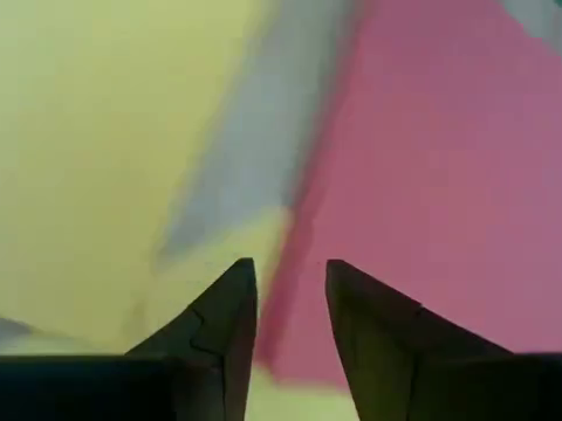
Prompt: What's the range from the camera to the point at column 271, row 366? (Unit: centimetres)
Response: 17.0 centimetres

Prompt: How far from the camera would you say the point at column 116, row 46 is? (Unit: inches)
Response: 5.7 inches

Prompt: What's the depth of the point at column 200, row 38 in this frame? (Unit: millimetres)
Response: 159 millimetres

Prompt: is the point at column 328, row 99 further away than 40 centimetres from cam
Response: No

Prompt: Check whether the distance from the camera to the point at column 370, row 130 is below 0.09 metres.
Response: No

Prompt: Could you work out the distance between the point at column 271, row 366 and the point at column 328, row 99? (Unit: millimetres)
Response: 128 millimetres

